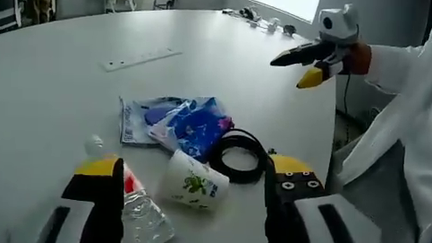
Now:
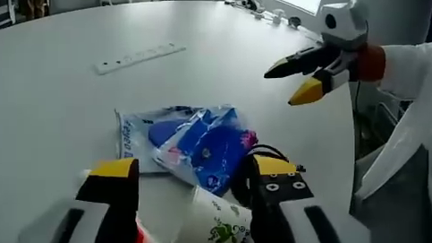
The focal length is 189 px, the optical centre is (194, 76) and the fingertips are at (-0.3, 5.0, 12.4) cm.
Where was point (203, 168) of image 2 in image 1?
[186, 141]
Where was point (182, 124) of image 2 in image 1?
[172, 110]
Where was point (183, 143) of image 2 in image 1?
[172, 123]
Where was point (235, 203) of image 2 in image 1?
[207, 165]
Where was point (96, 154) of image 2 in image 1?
[102, 130]
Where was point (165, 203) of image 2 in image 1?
[154, 165]
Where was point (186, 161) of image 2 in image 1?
[172, 134]
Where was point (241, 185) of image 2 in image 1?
[218, 158]
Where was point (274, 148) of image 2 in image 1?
[249, 133]
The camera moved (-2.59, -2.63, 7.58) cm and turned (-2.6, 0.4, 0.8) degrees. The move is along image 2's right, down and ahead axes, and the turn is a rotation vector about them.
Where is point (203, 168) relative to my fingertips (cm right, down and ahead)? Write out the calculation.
In image 1: (186, 141)
Lens distortion: too large to triangulate
Estimated depth: about 22.0 cm
Right of the camera: about 1.1 cm
Down from the camera: about 11.6 cm
Offset = (right, down, depth) - fingertips = (1.1, 11.6, 22.0) - (-0.3, 5.0, 12.4) = (1.4, 6.6, 9.6) cm
Between the fingers? no
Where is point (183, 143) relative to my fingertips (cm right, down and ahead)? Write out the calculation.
In image 1: (172, 123)
Lens distortion: small
With the camera's turn undone = (172, 123) rotated by (2.6, -0.4, -0.8) degrees = (171, 114)
Shift in y = 114 - 143 = -29 px
Pixels from centre = 114 - 76 = 38 px
Depth = (focal length * move down - pixels from centre * move ahead) / shift = (189 * (-2.63) - 38 * 7.58) / (-29) = (-497.07 - 288.04) / (-29) = -785.11 / (-29) = 27.1 cm
Right of the camera: about -1.6 cm
Down from the camera: about 10.1 cm
Offset = (right, down, depth) - fingertips = (-1.6, 10.1, 27.1) - (-0.3, 5.0, 12.4) = (-1.3, 5.1, 14.7) cm
Between the fingers? no
